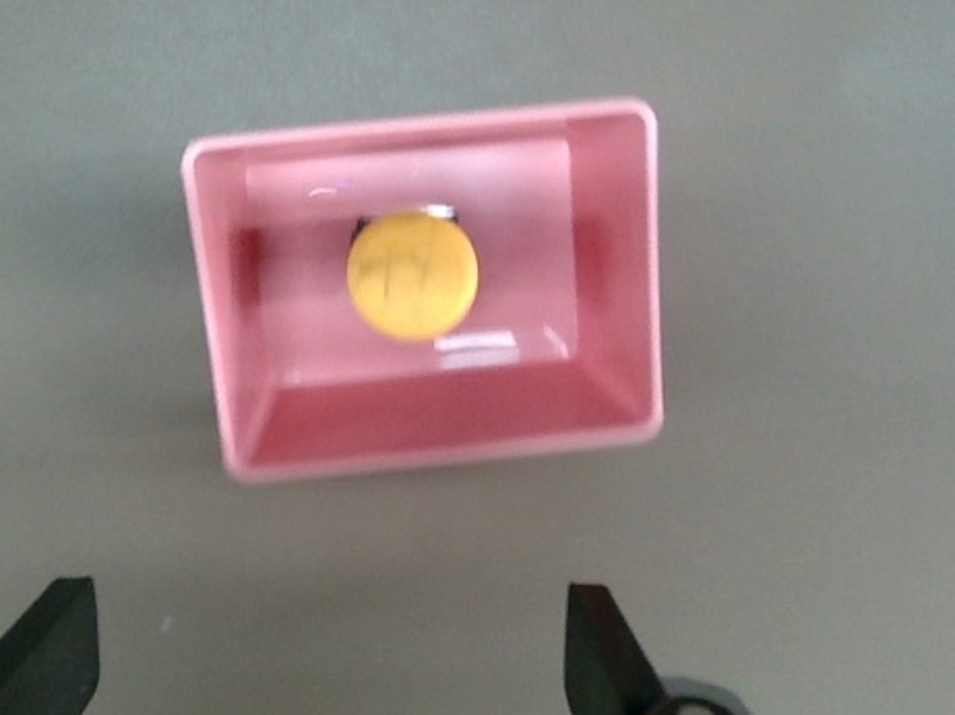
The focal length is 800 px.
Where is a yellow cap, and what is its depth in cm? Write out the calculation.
Position in the image: (408, 275)
Opposite edges: (413, 211), (413, 342)
Apparent size = 342 - 211 = 131 px
Physical size ~ 3.9 cm
Depth = focal length * physical size / apparent size = 800 * 3.9 / 131 = 23.8 cm
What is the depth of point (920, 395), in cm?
34.1
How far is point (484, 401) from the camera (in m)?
0.300
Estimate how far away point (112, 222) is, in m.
0.309
